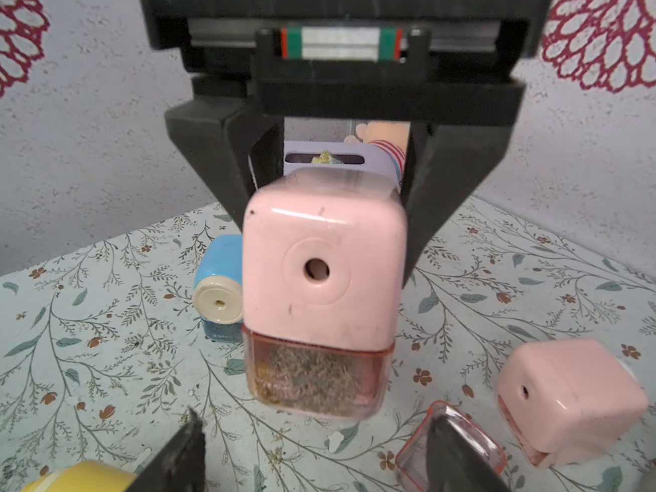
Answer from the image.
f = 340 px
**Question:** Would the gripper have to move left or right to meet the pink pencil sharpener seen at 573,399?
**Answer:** right

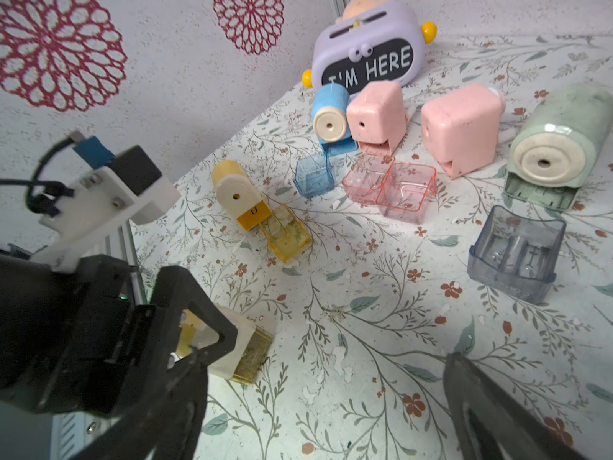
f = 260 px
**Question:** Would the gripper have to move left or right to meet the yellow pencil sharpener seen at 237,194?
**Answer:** left

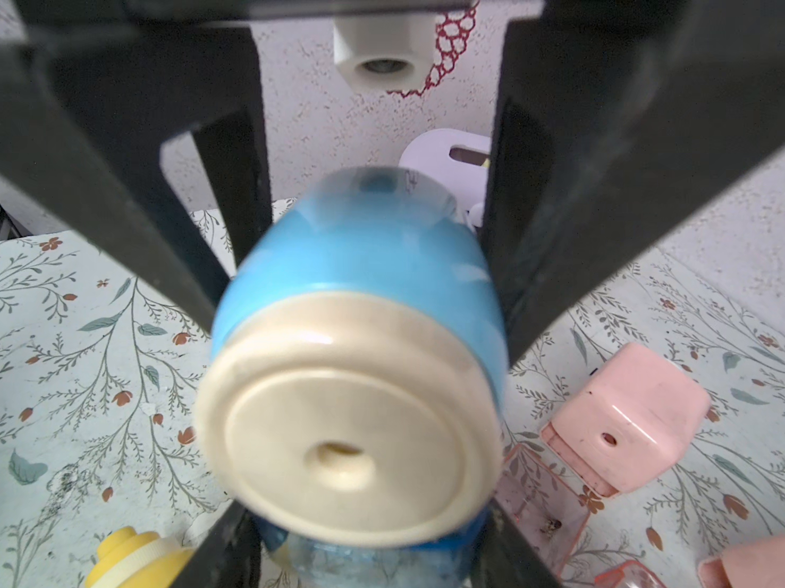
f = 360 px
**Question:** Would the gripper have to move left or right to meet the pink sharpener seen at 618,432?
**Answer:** right

